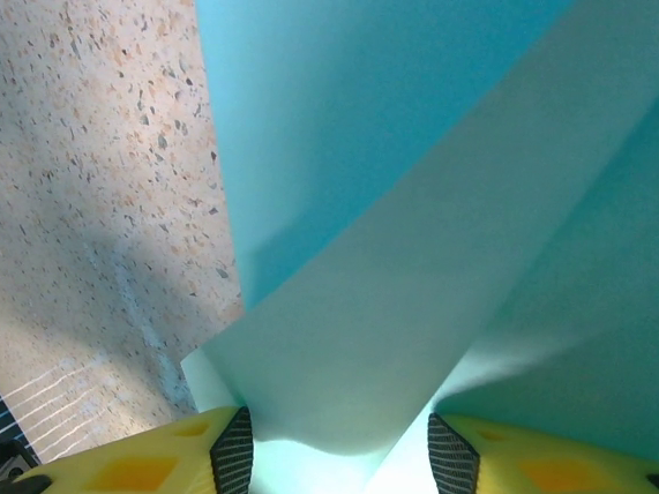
**I want to know how far the surface at (283, 212) is from the camera. Round it.**
approx. 4 inches

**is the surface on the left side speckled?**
Yes, it's a pale surface with lots of small brown and grey specks.

**Say the depth of the paper at (431, 210). Round it.**
approx. 3 inches

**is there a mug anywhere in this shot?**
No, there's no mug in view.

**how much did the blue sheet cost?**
Can't tell, nothing in the photo shows its price.

**I want the one farther from the camera, the surface at (246, 299) or the surface at (354, 66).**
the surface at (246, 299)

